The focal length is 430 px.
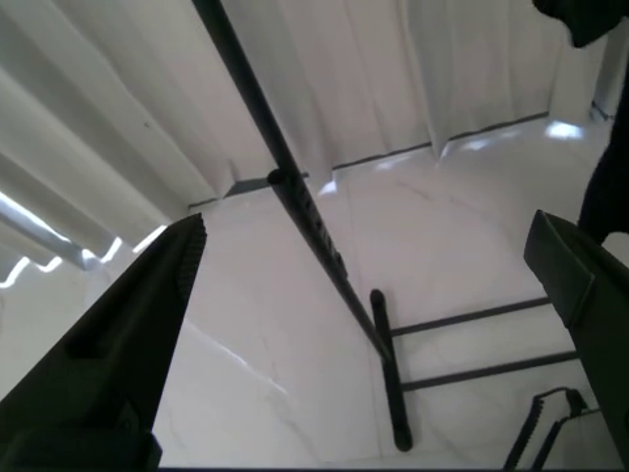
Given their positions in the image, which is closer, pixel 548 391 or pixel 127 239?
pixel 548 391

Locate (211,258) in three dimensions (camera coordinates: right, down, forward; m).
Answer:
(-0.338, 0.076, 1.423)

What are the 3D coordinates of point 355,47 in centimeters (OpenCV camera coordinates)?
(10.7, -48.6, 109.6)

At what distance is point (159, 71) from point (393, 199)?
2.482 ft

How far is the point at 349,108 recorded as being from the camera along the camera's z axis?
1.275 m

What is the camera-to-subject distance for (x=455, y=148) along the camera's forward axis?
4.502 feet

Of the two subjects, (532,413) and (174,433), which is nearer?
(532,413)

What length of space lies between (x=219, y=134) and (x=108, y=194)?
15.81 inches

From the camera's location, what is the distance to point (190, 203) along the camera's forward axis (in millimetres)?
1558

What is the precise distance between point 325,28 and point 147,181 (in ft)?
2.389

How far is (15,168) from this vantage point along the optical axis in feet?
4.031

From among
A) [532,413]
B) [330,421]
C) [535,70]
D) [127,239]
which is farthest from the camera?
[127,239]

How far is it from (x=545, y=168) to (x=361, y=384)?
32.61 inches

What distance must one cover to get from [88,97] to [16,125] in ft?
0.613

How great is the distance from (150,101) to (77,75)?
0.176m

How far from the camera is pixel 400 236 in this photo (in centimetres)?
125.9

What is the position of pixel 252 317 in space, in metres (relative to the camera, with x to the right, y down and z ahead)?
(-0.182, 0.241, 1.262)

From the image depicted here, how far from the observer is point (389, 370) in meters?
1.023

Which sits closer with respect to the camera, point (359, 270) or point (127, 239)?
point (359, 270)

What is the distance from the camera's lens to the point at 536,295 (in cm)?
104.3

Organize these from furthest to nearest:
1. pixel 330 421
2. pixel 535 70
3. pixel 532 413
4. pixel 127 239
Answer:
pixel 127 239 → pixel 535 70 → pixel 330 421 → pixel 532 413

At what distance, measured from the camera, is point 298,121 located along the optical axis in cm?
124.0

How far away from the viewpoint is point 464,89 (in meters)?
1.249
